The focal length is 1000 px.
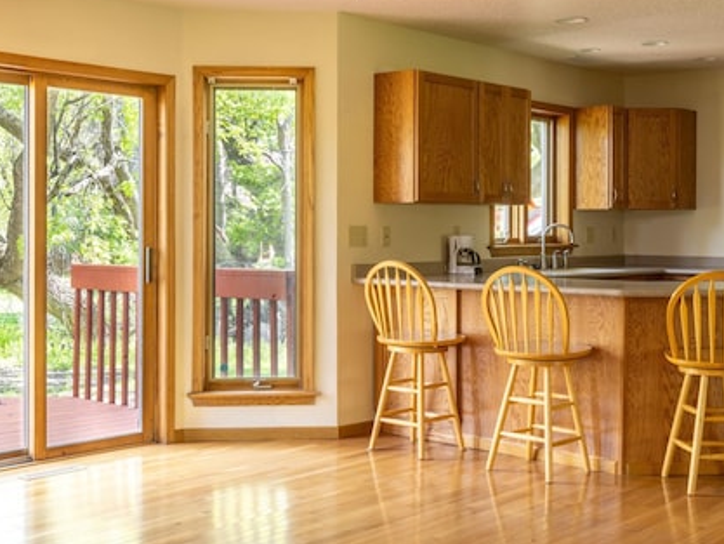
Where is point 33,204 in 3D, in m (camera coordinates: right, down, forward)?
(-1.61, -0.33, 4.88)

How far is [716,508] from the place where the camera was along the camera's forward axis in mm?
4130

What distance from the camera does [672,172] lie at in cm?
738

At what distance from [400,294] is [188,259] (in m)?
1.17

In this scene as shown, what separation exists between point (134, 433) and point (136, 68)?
1.93 meters

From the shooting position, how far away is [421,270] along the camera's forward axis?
6.07 metres

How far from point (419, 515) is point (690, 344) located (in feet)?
4.94

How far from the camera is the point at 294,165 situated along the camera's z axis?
5.54 m

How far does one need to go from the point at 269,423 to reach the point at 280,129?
5.29ft

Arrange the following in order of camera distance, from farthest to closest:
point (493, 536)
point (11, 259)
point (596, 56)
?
1. point (596, 56)
2. point (11, 259)
3. point (493, 536)

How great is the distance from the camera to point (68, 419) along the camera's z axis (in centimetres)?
514

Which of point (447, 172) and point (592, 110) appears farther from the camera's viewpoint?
point (592, 110)

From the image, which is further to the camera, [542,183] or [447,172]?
[542,183]

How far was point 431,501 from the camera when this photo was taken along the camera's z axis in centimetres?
422

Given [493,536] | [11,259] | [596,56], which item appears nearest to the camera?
[493,536]

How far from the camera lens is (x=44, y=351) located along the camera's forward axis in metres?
4.96

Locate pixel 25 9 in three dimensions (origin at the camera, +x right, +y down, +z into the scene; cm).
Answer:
(-161, -126, 474)

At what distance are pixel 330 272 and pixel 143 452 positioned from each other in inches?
53.8

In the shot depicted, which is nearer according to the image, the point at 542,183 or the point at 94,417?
the point at 94,417

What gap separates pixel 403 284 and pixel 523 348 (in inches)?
31.0

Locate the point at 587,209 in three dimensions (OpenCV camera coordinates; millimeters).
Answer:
(1655, -459, 7355)

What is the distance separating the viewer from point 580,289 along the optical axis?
4.71m

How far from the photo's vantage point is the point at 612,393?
4683 millimetres
